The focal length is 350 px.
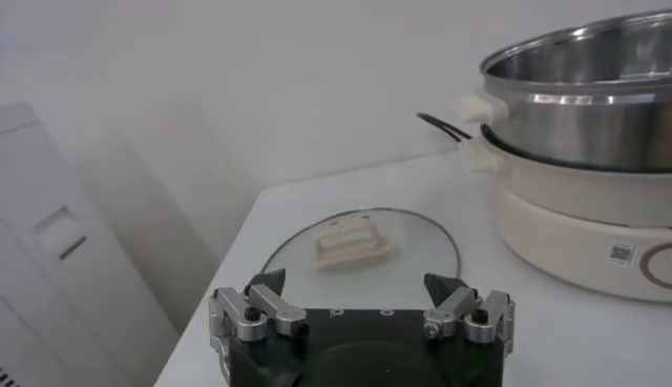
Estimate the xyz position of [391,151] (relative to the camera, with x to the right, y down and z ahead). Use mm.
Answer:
(111, -89, 721)

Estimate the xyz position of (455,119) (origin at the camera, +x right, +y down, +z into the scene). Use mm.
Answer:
(231, -148, 677)

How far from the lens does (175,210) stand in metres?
0.842

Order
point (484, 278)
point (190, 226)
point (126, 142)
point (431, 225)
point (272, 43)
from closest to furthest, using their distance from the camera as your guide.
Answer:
point (484, 278) < point (431, 225) < point (272, 43) < point (126, 142) < point (190, 226)

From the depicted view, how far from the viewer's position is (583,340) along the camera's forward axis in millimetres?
318

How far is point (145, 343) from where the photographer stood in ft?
2.560

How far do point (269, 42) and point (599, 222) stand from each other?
0.576m

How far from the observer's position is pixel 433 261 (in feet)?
1.479

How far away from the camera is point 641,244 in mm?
298

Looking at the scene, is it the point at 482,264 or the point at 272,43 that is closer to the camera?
the point at 482,264

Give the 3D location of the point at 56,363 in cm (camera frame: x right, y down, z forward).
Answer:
(-48.2, 28.7, 58.6)

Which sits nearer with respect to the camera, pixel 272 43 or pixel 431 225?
pixel 431 225

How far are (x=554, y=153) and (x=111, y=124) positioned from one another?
82.0cm

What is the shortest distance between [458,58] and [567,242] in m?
0.408

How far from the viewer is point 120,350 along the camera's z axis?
0.712 metres

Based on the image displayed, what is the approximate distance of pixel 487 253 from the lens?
443mm

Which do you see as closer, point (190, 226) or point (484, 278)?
point (484, 278)

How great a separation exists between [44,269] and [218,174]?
352 mm

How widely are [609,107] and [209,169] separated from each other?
2.355 feet

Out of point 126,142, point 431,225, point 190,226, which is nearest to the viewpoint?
point 431,225

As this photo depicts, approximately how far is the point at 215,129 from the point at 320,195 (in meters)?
0.267

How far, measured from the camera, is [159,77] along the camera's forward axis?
0.685 metres

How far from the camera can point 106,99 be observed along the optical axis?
716mm
